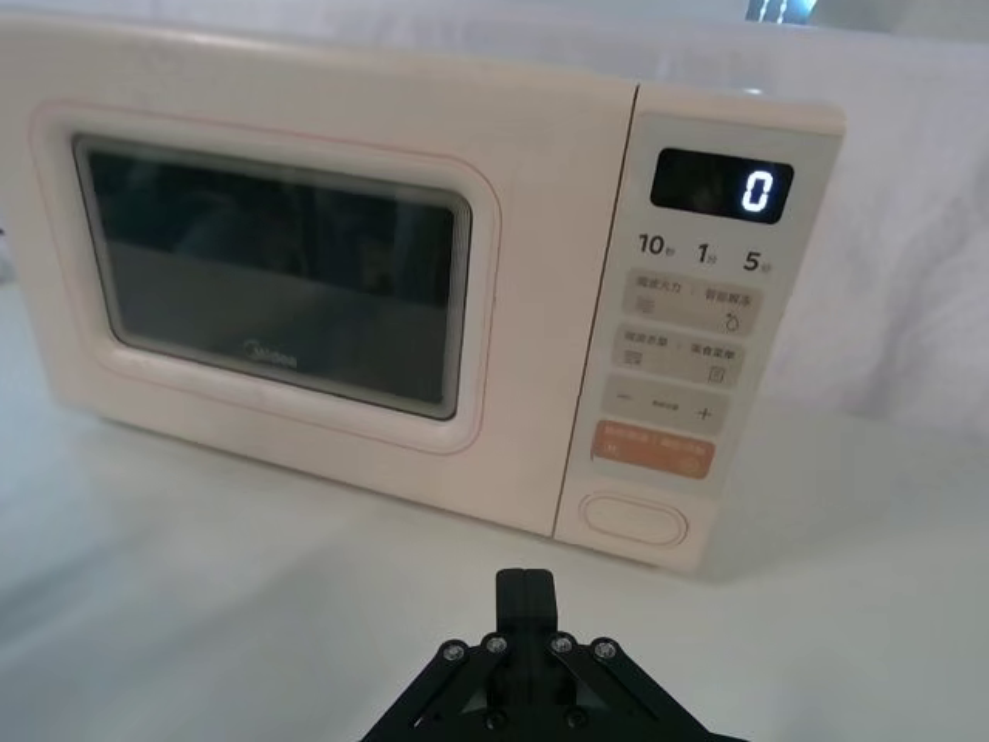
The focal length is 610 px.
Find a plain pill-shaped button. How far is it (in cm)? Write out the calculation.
Location: (634, 521)
Opposite edges: (580, 506), (686, 532)
Size in pixels = sqrt((686 - 580)^2 + (532 - 506)^2) = 109 px
Real size: about 5.7 cm
Distance from the camera = focal length * real size / size in pixels = 610 * 5.7 / 109 = 31.9 cm
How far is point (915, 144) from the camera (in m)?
0.521
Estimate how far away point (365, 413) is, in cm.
34.7
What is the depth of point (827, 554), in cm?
38.5
